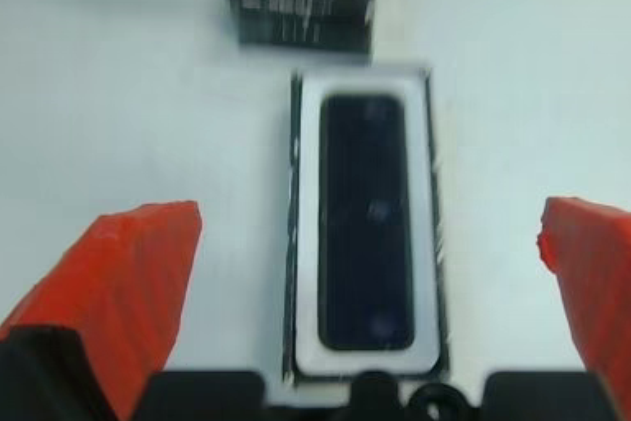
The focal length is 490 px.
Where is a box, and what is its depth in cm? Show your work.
Position in the image: (299, 354)
Edge pixels: (289, 226), (437, 220)
Span in the image = √((437 − 289)² + (226 − 220)²) = 148 px
Actual span ≈ 4.7 cm
Depth = focal length × actual span / span in the image = 490 × 4.7 / 148 = 15.6 cm
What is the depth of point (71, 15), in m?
0.196
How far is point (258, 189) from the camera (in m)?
0.179
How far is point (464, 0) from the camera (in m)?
0.208
